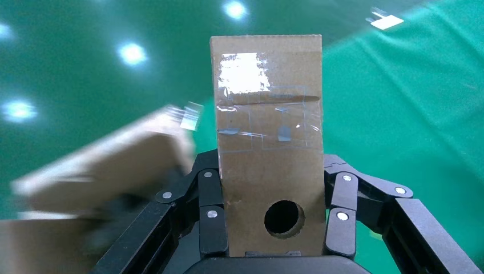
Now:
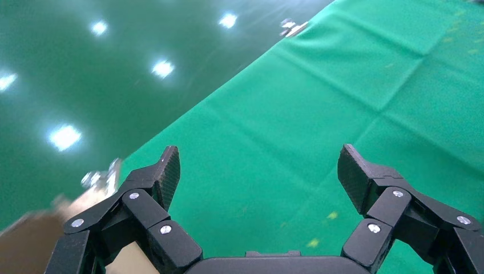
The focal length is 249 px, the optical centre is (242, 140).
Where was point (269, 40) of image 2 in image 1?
[356, 28]
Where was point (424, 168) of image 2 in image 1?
[455, 192]
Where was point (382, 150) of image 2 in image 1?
[422, 164]
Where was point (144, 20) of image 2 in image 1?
out of view
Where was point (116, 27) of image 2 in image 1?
out of view
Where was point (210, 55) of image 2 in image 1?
[296, 31]
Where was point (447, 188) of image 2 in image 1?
[469, 216]
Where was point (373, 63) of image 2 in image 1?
[452, 79]
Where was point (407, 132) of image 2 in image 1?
[454, 156]
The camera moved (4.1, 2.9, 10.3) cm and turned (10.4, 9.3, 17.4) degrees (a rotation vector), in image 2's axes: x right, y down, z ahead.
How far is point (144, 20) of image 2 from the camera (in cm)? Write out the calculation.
In image 1: out of view, so can't triangulate
Depth by eye ≈ 67.7 cm
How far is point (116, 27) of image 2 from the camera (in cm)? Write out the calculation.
In image 1: out of view, so can't triangulate
Depth by eye ≈ 66.0 cm
